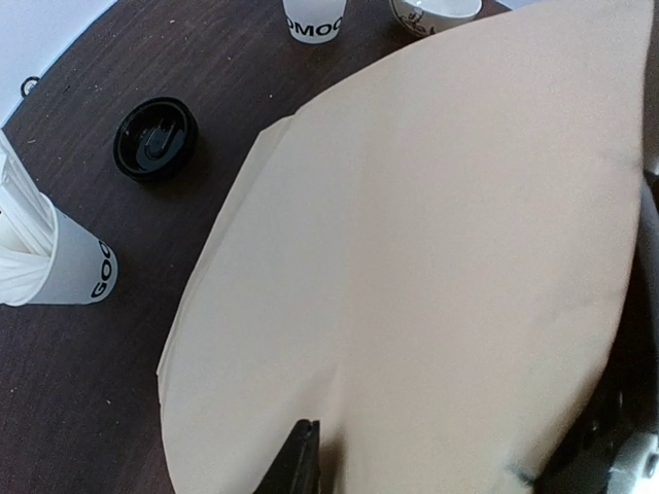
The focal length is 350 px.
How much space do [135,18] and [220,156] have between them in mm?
318

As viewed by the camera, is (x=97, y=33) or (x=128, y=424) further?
(x=97, y=33)

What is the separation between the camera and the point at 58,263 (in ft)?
0.627

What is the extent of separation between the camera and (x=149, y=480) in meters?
0.251

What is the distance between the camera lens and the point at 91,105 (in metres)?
0.332

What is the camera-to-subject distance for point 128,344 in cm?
27.9

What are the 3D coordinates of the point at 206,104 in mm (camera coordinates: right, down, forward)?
(-144, -168, 335)

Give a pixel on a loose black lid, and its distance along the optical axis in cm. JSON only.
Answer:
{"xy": [155, 139], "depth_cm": 30.5}

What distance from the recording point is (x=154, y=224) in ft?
0.998

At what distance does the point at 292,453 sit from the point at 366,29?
17.74 inches

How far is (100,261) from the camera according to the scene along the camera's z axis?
0.257 meters

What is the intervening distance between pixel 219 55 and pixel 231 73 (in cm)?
3.9

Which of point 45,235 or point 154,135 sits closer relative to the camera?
point 45,235

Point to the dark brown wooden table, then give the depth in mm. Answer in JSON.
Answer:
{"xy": [62, 412], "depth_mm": 257}

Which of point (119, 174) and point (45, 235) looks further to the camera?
point (119, 174)

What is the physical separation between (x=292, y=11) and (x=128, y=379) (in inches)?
16.33

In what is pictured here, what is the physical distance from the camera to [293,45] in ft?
1.178

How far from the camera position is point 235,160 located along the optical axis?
0.322 m

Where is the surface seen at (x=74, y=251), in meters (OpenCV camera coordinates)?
(-0.203, -0.005, 0.213)
